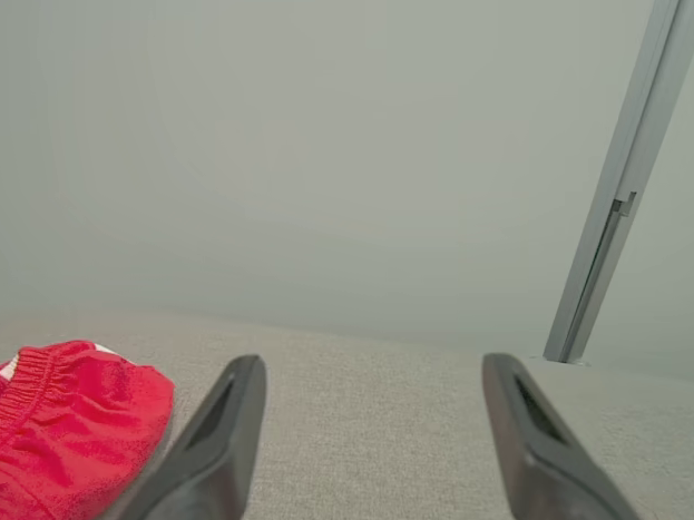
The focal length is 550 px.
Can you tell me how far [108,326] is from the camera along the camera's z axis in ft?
1.539

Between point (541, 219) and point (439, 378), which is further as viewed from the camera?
point (541, 219)

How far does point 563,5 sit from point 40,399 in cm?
67.5

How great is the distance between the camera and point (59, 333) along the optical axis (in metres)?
0.454

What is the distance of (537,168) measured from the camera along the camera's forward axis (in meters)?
0.723

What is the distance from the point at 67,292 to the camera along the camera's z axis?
2.606ft

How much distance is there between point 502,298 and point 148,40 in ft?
1.864

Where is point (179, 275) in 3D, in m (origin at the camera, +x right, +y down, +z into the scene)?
(-0.231, 0.025, 0.782)

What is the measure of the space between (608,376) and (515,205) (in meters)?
0.317

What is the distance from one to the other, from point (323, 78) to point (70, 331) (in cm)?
41.5

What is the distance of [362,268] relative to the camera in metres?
0.772

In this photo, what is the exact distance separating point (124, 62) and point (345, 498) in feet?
2.000

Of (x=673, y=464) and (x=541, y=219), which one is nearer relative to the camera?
(x=673, y=464)

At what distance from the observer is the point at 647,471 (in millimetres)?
330

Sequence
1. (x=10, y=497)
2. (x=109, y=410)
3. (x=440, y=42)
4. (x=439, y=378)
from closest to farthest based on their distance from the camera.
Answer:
(x=10, y=497), (x=109, y=410), (x=439, y=378), (x=440, y=42)

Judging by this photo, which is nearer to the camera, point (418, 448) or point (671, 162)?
point (418, 448)

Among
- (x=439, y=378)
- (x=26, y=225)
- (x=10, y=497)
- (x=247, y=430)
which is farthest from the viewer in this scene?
(x=26, y=225)

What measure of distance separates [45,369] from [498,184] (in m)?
0.585

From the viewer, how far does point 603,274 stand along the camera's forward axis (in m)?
0.776

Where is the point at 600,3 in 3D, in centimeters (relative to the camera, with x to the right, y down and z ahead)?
(30.6, -30.9, 65.8)

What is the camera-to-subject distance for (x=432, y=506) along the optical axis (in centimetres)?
28.2

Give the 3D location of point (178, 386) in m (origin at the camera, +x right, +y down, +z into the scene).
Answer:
(-0.113, 0.087, 0.373)

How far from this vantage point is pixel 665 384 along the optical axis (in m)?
0.481
